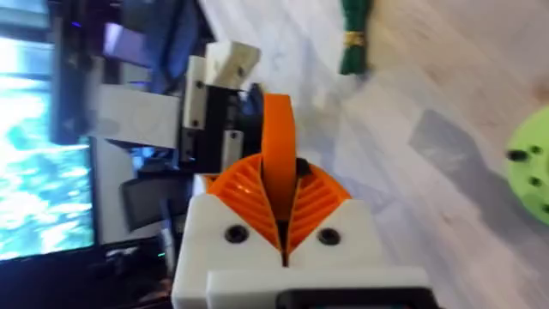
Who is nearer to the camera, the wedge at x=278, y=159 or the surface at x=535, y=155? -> wedge at x=278, y=159
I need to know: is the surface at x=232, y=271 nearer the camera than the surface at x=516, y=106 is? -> yes
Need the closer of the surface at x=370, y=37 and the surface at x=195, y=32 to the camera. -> surface at x=370, y=37
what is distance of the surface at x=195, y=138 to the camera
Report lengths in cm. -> 32.7
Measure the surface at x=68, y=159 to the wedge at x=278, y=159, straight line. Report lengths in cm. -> 321.1
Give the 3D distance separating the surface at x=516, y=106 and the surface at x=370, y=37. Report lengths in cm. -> 17.3
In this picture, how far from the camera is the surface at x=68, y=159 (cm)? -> 278.9
